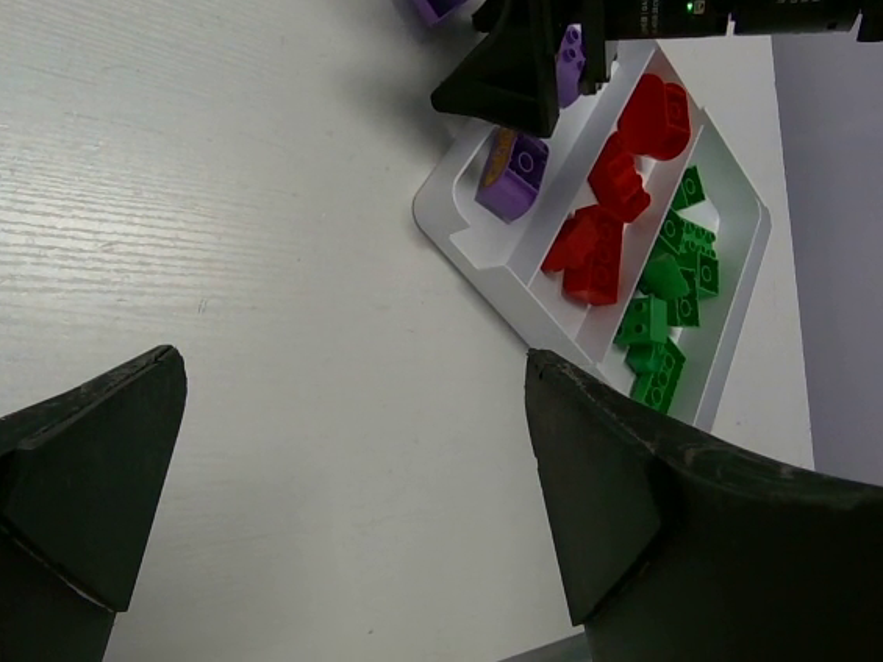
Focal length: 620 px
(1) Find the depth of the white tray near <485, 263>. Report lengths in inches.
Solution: approx. 15.4 inches
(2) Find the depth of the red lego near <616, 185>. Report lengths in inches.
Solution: approx. 17.6 inches
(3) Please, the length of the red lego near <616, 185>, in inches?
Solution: approx. 2.2 inches
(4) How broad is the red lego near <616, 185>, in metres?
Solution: approx. 0.035 metres
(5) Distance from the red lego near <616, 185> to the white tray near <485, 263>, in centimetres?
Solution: approx. 13.5 centimetres
